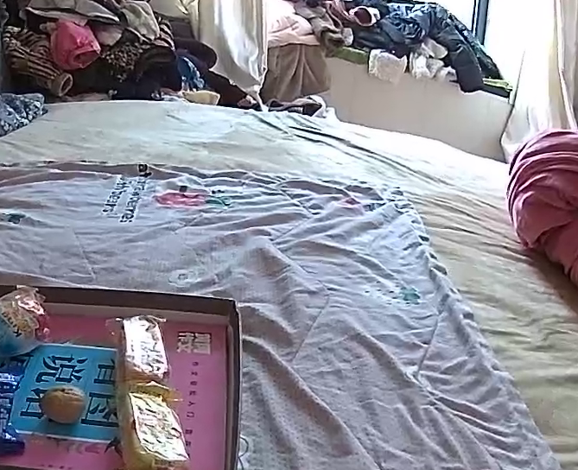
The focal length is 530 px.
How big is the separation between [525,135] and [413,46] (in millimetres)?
766

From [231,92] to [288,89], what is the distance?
527mm

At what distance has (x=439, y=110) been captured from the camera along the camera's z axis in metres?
2.869

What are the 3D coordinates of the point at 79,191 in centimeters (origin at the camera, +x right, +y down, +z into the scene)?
(-32.1, -7.9, 79.0)

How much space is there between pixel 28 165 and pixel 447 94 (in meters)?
2.457

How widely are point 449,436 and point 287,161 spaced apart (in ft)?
2.636

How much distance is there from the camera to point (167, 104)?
1.641 metres

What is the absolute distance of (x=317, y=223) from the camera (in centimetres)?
77.8

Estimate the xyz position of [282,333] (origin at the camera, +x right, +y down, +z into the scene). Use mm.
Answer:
(-7, 95, 510)

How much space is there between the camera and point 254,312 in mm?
534

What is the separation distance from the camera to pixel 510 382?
0.515 m

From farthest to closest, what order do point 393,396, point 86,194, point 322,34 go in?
point 322,34
point 86,194
point 393,396

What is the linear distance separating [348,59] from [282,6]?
0.428m

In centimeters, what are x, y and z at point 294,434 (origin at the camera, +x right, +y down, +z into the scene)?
(0.7, 15.3, 39.4)

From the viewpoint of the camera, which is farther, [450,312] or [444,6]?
[444,6]

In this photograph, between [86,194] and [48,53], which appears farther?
[48,53]

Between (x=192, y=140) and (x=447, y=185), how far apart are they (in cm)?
59.9

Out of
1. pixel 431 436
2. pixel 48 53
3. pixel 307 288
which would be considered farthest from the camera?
pixel 48 53

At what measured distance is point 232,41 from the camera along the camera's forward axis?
2396 millimetres

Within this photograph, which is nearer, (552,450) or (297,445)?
(297,445)

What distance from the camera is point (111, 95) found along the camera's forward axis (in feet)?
5.901

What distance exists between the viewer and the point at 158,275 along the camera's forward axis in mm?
573

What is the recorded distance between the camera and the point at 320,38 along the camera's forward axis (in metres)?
2.674
